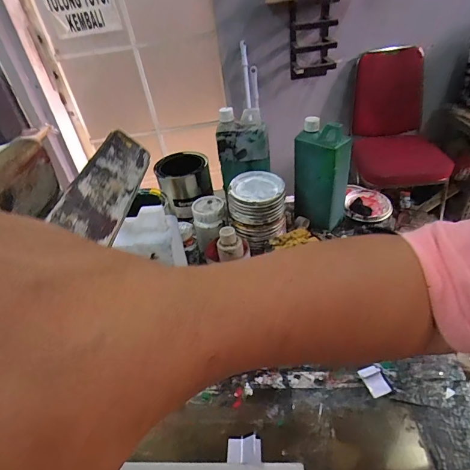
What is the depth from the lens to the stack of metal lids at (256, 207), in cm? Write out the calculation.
Opposite edges: (256, 171), (256, 243)
Physical size parallel to the image plane ≈ 13.5 cm
Size in the image = 243 − 171 = 72 px
Focal length ≈ 350 px
Depth = focal length × physical size / size in the image = 350 × 13.5 / 72 = 65.6 cm
